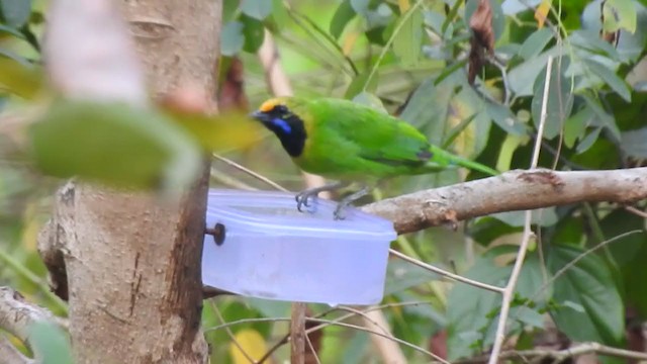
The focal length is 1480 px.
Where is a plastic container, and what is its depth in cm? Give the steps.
Location: (295, 249)
Opposite edges: (206, 235), (384, 265)
Span in pixels = sqrt((384 - 206)^2 + (265 - 235)^2) = 181 px
Physical span: about 12.2 cm
Depth = focal length * physical span / span in pixels = 1480 * 12.2 / 181 = 99.8 cm
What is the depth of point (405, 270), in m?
1.42
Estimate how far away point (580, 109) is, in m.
1.27
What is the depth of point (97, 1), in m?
0.51
